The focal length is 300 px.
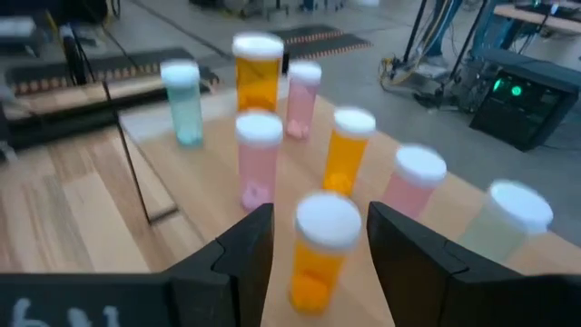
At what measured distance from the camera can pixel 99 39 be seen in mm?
3164

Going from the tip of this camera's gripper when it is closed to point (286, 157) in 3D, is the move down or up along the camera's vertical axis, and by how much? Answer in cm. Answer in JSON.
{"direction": "up", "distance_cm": 2.5}

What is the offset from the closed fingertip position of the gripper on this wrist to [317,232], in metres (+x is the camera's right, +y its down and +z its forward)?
(-0.001, 0.008, 0.006)

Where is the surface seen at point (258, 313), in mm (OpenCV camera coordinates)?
(-10, 41, 81)

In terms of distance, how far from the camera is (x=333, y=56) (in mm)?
3464

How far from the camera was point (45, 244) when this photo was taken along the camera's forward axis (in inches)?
12.70

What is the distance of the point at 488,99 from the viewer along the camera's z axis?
2293mm

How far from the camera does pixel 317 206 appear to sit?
12.4 cm

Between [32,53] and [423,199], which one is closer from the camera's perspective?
[423,199]

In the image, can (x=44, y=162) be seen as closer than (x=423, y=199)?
No

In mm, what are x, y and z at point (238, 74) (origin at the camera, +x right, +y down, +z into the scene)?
(-52, -85, 275)

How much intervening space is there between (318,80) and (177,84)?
10.9 cm

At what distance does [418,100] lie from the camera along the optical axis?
2750 millimetres

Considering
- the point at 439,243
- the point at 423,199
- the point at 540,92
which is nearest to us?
the point at 439,243

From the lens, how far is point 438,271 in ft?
0.20

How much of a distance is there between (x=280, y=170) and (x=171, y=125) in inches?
4.51

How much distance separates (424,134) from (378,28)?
3.04 meters

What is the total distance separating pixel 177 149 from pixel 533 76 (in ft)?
8.47

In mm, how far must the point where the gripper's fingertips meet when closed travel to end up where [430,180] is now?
73

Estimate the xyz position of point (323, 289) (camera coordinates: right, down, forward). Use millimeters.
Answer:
(14, 56, 133)

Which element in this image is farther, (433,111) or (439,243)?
(433,111)

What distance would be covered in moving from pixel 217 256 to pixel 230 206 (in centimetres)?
13.5

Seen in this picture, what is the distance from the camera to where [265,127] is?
0.17 meters

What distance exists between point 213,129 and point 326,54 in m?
3.52

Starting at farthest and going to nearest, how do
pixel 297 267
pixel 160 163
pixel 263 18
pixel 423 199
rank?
pixel 263 18 > pixel 160 163 > pixel 423 199 > pixel 297 267

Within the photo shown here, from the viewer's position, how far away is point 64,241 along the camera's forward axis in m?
0.33

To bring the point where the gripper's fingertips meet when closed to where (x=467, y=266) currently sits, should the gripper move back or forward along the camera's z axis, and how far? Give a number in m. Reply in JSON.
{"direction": "back", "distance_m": 0.048}
